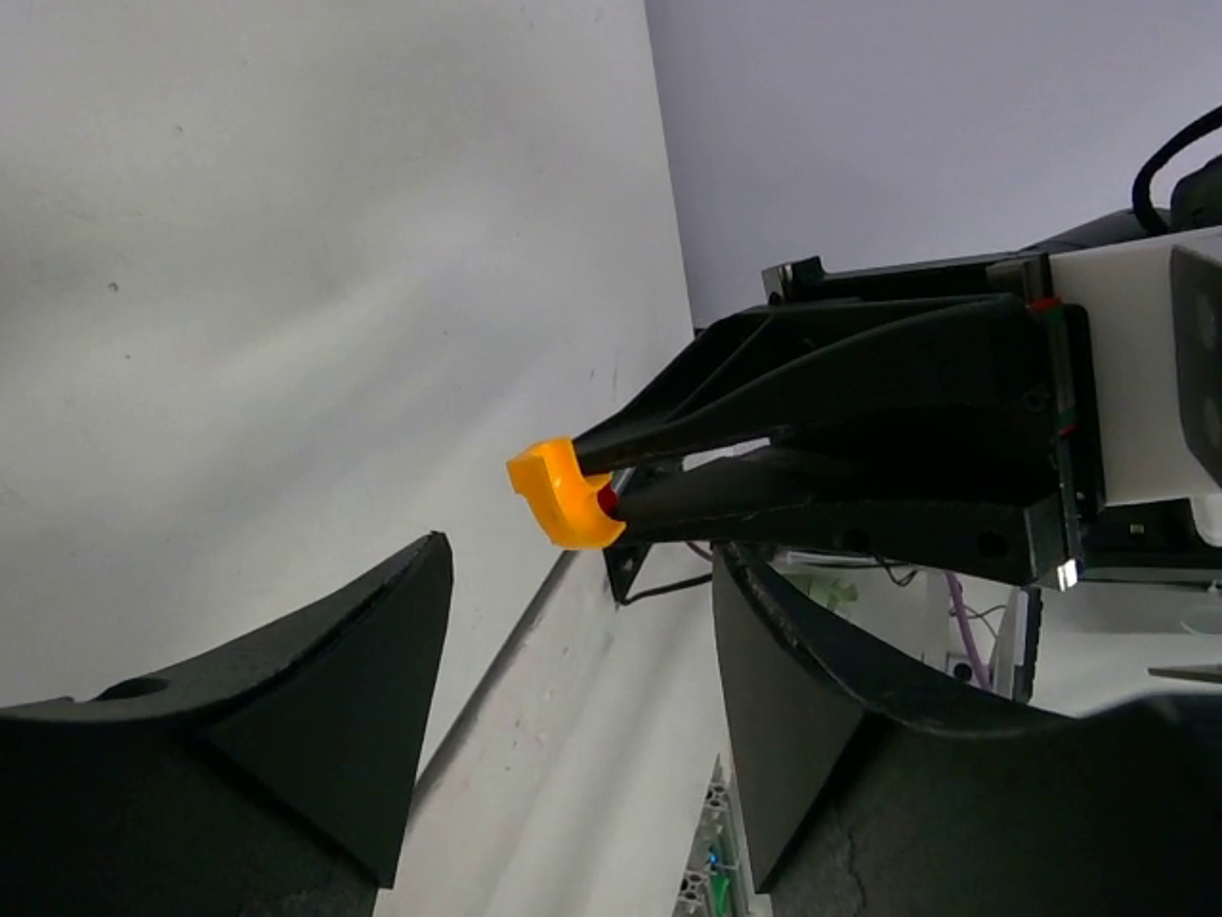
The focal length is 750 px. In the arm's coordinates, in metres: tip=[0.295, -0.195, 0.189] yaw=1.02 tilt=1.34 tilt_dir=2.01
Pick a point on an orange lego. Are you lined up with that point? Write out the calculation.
Orange lego: pixel (558, 490)
Spot straight below the gripper: (37, 532)
Error right in the image ≈ 0.022 m
Error up in the image ≈ 0.014 m
Image right, in the arm's axes = (cos(yaw), sin(yaw)) = (cos(1.02), sin(1.02)) = (0.523, 0.852)
Image up, in the arm's axes = (-sin(yaw), cos(yaw)) = (-0.852, 0.523)
Move = error right × image right + error up × image up = 0.022 × (0.523, 0.852) + 0.014 × (-0.852, 0.523) = (0.000, 0.026) m
Goal = tip + move = (0.295, -0.195) + (0.000, 0.026) = (0.295, -0.169) m
Distance to move = √(0.000² + 0.026²) = 0.026 m
Lined up (within 0.02 m)? 0.026 ≥ 0.02, so no
